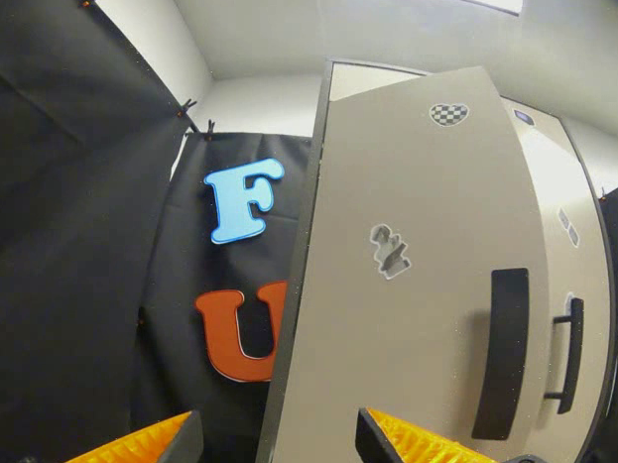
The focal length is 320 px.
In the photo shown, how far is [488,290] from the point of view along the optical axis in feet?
0.810

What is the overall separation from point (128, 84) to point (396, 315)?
90.9 centimetres

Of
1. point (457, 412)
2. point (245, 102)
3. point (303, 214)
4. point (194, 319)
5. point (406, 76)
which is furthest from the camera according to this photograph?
point (245, 102)

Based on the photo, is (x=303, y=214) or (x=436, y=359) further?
(x=303, y=214)

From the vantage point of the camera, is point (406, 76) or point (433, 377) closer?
point (433, 377)

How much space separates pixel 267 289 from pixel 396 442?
2.861ft

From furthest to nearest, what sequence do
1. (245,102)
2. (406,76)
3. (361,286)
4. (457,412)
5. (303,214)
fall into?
(245,102), (406,76), (303,214), (361,286), (457,412)

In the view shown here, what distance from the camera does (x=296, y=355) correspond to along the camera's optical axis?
1.035ft

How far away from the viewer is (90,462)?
6.2 cm

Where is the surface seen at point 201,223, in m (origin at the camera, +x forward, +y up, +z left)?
(1.020, 0.036, 0.351)

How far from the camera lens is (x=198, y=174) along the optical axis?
1111 millimetres

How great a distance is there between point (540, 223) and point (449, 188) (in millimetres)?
103

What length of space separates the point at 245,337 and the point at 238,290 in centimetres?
16.1

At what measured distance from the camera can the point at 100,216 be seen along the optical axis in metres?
0.696

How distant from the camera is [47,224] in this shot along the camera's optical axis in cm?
51.5

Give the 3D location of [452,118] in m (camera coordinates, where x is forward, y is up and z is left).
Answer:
(0.339, 0.160, -0.173)

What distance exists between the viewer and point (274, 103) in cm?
187.0

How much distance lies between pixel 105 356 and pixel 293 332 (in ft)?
2.182

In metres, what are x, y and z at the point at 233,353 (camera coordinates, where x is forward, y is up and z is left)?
(0.851, -0.397, 0.218)

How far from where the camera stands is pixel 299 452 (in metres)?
0.262

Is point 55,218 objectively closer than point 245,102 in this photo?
Yes

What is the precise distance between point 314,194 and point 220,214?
27.81 inches

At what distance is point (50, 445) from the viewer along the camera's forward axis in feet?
1.222
